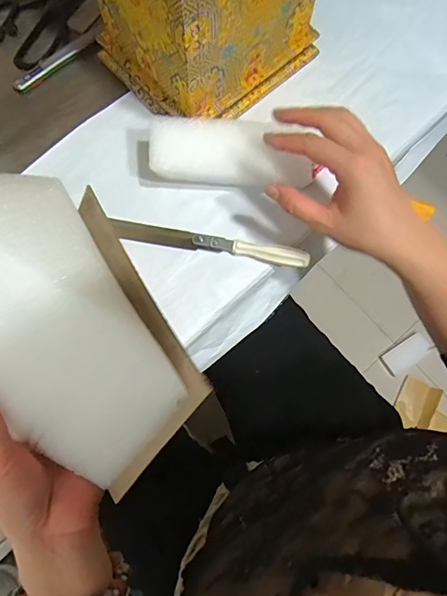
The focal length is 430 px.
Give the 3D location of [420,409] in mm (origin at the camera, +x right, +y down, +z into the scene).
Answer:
(502, 282, 1082)

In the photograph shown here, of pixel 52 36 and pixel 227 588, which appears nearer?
pixel 227 588

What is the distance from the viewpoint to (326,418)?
0.564m

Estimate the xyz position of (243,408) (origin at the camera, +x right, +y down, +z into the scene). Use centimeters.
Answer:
(2.8, 15.4, 59.5)

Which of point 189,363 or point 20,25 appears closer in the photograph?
point 189,363

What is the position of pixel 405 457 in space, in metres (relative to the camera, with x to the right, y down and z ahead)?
(0.121, 0.106, 0.282)

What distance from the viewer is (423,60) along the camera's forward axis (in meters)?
0.518

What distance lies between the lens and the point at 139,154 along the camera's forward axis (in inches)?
18.74

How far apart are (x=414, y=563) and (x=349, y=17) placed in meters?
0.571

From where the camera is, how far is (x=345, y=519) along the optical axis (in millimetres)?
263

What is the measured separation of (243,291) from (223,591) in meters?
0.263

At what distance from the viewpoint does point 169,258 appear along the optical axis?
44.6 centimetres

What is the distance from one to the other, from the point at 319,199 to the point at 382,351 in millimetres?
785

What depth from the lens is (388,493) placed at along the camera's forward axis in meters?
0.265

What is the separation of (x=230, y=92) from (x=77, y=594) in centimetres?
46.7

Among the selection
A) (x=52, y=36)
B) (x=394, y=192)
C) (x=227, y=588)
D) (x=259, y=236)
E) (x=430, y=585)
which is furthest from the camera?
(x=52, y=36)

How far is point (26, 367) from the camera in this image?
0.867ft

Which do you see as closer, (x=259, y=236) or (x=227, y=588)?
(x=227, y=588)

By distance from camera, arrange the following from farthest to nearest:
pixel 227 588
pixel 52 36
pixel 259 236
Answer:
pixel 52 36
pixel 259 236
pixel 227 588

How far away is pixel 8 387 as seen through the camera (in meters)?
0.281

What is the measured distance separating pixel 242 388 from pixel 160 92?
1.261ft

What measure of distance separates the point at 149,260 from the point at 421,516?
325 mm

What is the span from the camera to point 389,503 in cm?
25.9
